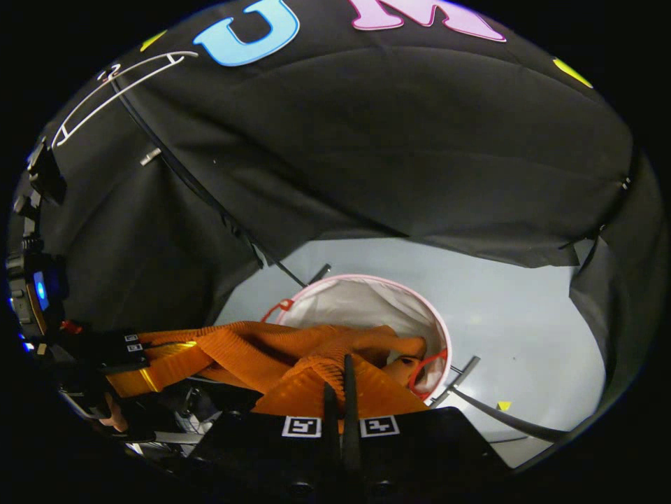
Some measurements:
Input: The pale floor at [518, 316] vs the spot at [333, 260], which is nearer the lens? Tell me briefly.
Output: That's the pale floor at [518, 316].
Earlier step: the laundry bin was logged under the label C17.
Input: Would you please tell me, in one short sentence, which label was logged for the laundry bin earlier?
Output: The laundry bin was logged under the label C17.
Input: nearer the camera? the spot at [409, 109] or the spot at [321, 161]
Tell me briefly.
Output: Looks like the spot at [409, 109].
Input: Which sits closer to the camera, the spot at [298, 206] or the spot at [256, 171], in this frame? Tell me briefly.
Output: The spot at [256, 171] is the nearer one.
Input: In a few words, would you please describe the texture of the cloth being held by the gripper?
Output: Ribbed, with fine parallel lines
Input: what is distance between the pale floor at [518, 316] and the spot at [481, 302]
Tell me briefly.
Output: The distance is about 18 centimetres.
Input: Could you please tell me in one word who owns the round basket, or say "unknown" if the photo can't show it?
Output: Unknown
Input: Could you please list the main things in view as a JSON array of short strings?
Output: ["orange fabric", "round white basket with a pink rim", "black gripper", "black and white square markers", "black fabric", "pale grey surface", "blue letter", "pink letter", "yellow pieces"]
